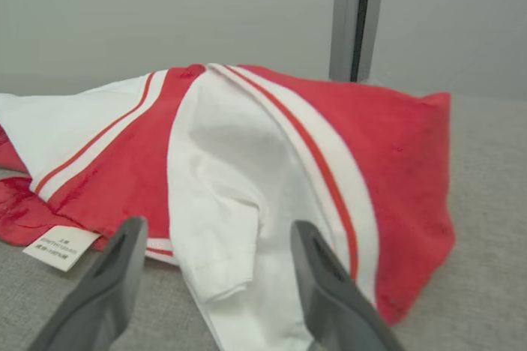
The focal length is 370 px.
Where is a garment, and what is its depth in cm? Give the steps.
Location: (225, 150)
Edge pixels: (206, 67), (216, 341)
Size in pixels = √((216 − 206)² + (341 − 67)²) = 274 px
Physical size ≈ 12.6 cm
Distance = focal length × physical size / size in pixels = 370 × 12.6 / 274 = 17.0 cm
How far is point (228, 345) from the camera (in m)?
0.140
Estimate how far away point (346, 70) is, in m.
0.595
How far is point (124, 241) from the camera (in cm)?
9.5
